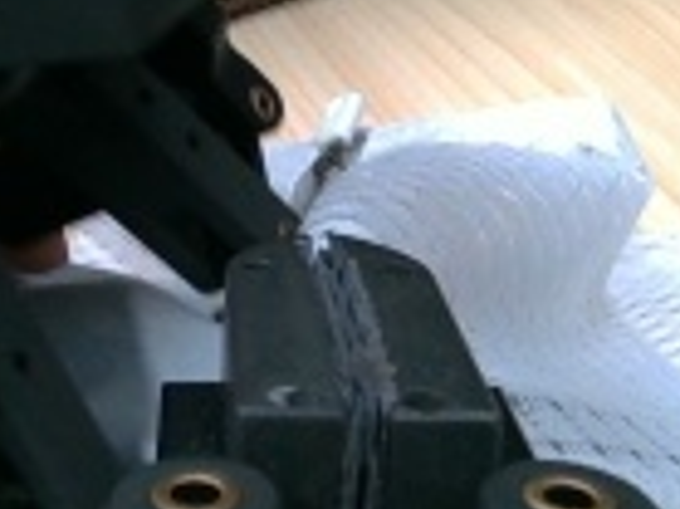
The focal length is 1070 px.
Distance from camera to the point at x=124, y=119: does it exceed 0.08 m? Yes or no? yes
Give me the range from the camera to the point at x=168, y=212. Round it. about 0.15 m
In terms of depth, which comes first from the camera: the point at x=271, y=17 or the point at x=496, y=442? the point at x=496, y=442
distance the point at x=124, y=119 and the point at x=496, y=442
Round it. about 0.07 m
How far off is the point at x=369, y=46 from whoever took this picture? Round it. about 0.34 m
How far is the point at x=638, y=398 from me, looking through this camera? Round it. about 0.22 m
From the camera's point of view, is the point at x=110, y=7 more than 0.03 m away? Yes or no? yes
